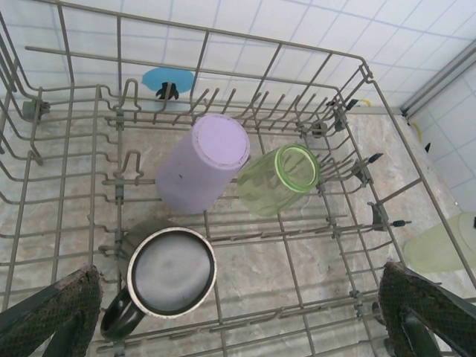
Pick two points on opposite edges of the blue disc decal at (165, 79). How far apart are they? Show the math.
Physical size ~ 8.4 cm
Opposite edges: (142, 79), (192, 80)
Size in pixels = sqrt((192 - 142)**2 + (80 - 79)**2) = 50 px
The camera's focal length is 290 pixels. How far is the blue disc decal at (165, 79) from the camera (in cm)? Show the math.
Distance = focal length * physical size / size in pixels = 290 * 8.4 / 50 = 48.7 cm
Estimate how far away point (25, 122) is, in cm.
40.1
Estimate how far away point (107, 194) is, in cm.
39.5
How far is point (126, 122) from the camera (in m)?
0.460
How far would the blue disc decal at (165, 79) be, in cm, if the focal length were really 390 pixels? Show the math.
Distance = focal length * physical size / size in pixels = 390 * 8.4 / 50 = 65.5 cm
